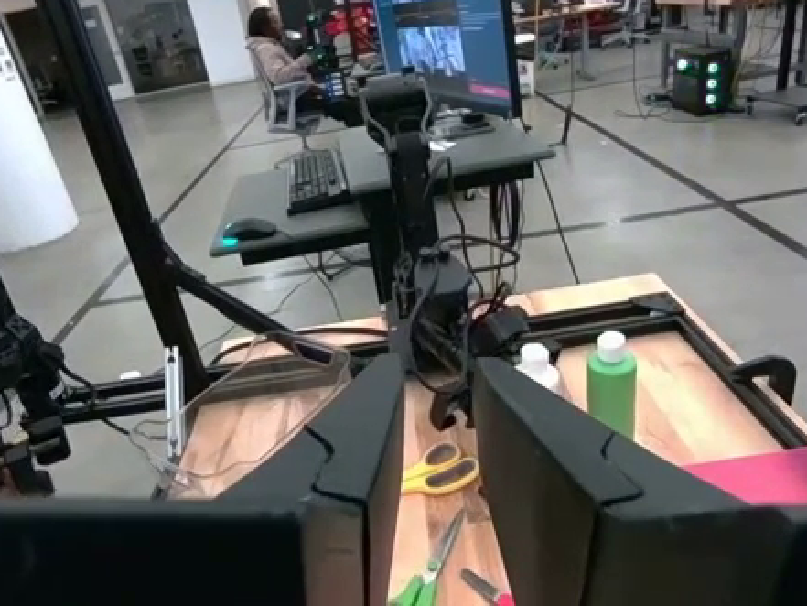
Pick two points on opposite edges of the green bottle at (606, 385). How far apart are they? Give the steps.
True size ≈ 4.7 cm
Edges: (588, 385), (635, 385)
Size in the image = 635 - 588 = 47 px
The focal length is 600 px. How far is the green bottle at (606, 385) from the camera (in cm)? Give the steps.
Depth = focal length · true size / size in the image = 600 · 4.7 / 47 = 60.0 cm
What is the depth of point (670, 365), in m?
0.83
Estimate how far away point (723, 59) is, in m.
4.91
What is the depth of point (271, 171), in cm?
179.1
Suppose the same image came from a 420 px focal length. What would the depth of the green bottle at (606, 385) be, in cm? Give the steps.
Depth = focal length · true size / size in the image = 420 · 4.7 / 47 = 42.0 cm
